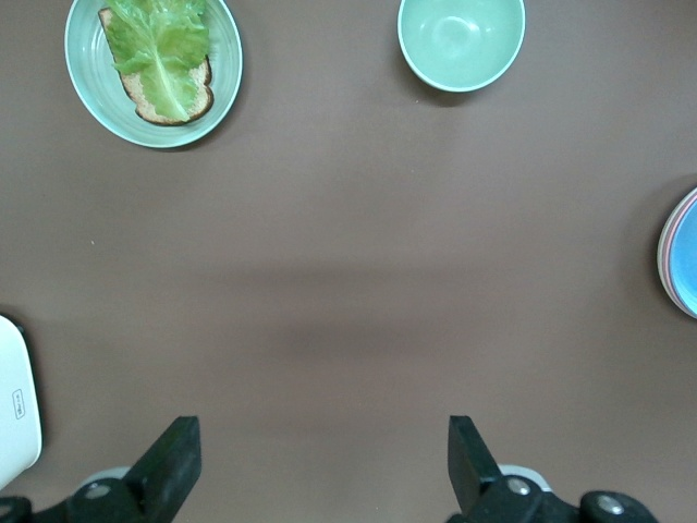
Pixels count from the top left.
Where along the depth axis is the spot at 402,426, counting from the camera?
Around 23.2 in.

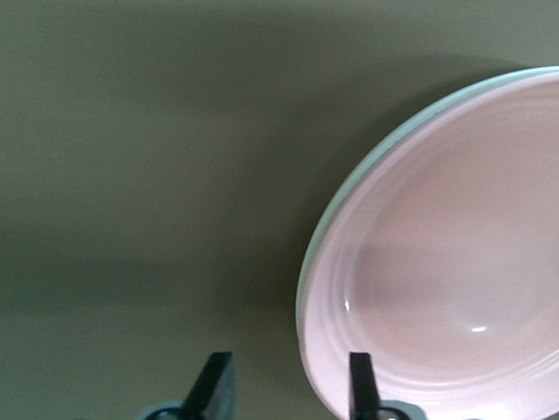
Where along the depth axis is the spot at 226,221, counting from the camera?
Around 7.8 in.

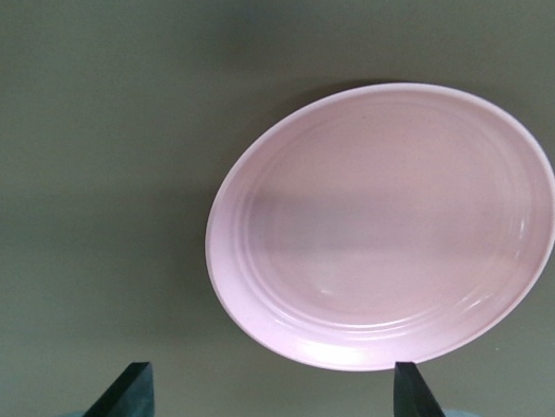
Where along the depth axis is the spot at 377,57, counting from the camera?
Around 7.8 in.

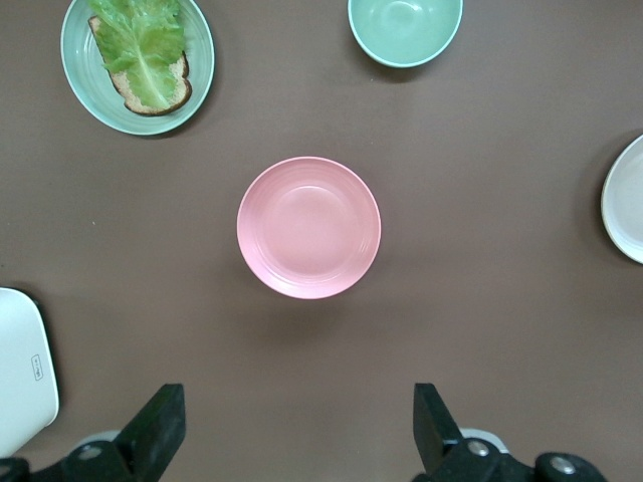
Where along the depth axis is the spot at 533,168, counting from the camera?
Around 21.0 in.

